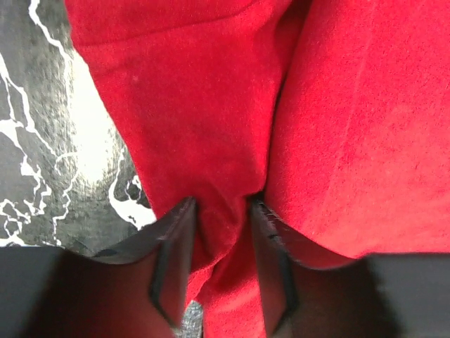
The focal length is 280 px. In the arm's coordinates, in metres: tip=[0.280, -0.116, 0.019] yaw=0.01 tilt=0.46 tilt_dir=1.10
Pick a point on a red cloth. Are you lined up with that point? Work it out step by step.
Red cloth: at (211, 105)
Spot straight below the gripper: (222, 207)
Offset right in the image ≈ -0.006 m
Offset up in the image ≈ 0.055 m
Image right, in the arm's axes = (cos(yaw), sin(yaw)) = (cos(0.01), sin(0.01)) = (1.000, 0.010)
Image up, in the arm's axes = (-sin(yaw), cos(yaw)) = (-0.010, 1.000)
Move = offset right * image right + offset up * image up = -0.006 * (1.000, 0.010) + 0.055 * (-0.010, 1.000) = (-0.007, 0.055) m
Goal = tip + move = (0.280, -0.116) + (-0.007, 0.055) = (0.273, -0.061) m
Distance to move = sqrt((-0.007)^2 + 0.055^2) = 0.055 m
Lined up (within 0.02 m)? 0.055 >= 0.02, so no
